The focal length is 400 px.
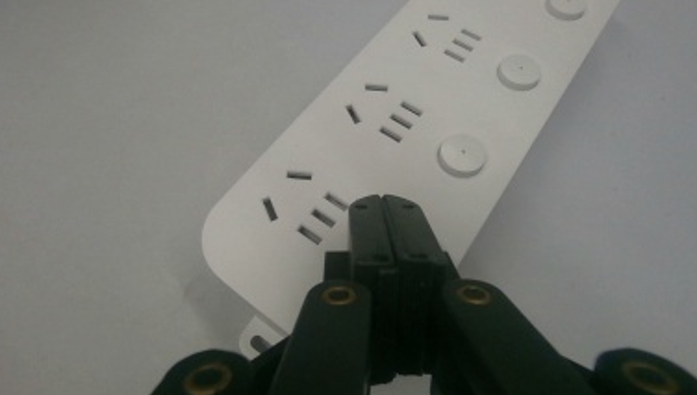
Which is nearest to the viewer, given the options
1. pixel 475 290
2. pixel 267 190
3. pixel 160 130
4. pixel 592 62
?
pixel 475 290

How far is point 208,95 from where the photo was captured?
0.172 metres

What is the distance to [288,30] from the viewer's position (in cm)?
19.0

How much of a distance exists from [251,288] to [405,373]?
0.156ft

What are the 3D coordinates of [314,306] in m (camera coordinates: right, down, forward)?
(-0.006, 0.019, 0.069)

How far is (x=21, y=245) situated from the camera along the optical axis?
0.140m

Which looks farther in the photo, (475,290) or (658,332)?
(658,332)

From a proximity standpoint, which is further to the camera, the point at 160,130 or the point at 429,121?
the point at 160,130

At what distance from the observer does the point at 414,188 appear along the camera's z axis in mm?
121

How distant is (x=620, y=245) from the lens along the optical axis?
0.490 feet

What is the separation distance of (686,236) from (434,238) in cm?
12.9

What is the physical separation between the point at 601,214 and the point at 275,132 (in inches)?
5.15

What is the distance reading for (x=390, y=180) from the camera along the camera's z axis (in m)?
0.122

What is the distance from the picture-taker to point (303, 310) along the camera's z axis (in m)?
0.068

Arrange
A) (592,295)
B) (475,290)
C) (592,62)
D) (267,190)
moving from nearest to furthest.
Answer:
(475,290) → (267,190) → (592,295) → (592,62)

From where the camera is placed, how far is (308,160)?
0.124 m

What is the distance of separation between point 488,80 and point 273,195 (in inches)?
3.29

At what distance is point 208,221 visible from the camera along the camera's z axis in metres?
0.114

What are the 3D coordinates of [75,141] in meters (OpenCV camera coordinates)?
(-0.111, -0.023, 0.160)

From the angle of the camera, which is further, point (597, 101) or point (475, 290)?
point (597, 101)

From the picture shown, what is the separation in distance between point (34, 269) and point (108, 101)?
75 millimetres

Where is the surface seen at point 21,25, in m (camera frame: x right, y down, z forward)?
(-0.155, -0.082, 0.186)
